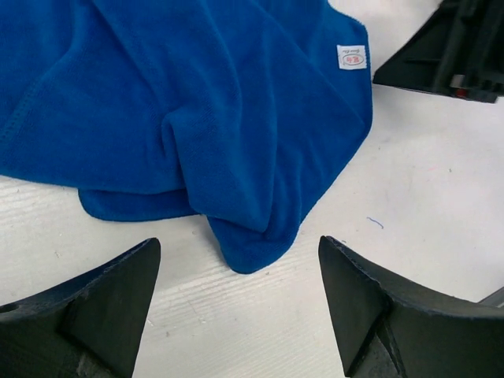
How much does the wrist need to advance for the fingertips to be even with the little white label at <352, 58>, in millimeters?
229
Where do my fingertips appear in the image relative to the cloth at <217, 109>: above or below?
Below.
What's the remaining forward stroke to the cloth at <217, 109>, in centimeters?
10.2
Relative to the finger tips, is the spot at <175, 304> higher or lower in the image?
Lower.
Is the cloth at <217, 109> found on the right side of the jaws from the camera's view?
No.
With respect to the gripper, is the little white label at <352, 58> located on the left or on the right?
right
